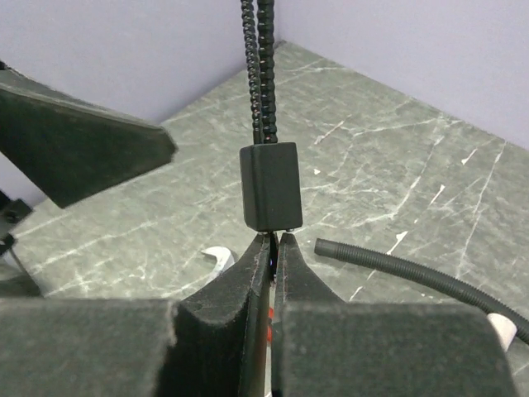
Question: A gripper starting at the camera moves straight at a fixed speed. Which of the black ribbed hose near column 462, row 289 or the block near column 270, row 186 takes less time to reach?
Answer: The block

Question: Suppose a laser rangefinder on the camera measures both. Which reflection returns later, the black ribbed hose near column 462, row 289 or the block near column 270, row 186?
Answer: The black ribbed hose

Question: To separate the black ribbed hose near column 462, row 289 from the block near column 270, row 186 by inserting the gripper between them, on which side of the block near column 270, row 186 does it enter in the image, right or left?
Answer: Right

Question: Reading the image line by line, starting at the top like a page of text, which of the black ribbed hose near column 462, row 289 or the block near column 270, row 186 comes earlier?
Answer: The block

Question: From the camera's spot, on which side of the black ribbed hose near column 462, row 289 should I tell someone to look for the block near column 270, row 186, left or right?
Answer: Left

